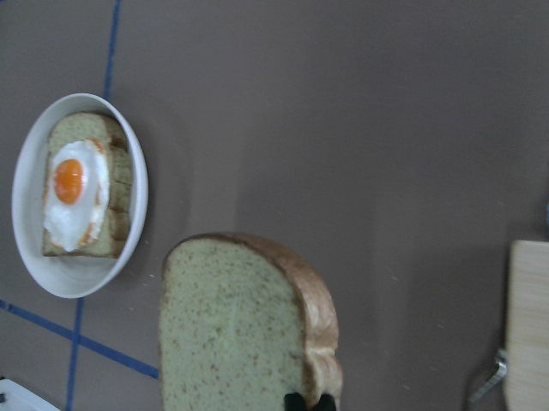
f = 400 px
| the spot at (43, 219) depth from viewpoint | 43.2 centimeters |
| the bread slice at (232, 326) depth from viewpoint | 15.5 centimeters |
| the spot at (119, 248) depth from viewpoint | 36.6 centimeters |
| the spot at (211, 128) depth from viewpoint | 34.9 centimeters |
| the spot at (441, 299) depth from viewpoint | 24.8 centimeters |
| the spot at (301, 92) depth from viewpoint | 30.8 centimeters |
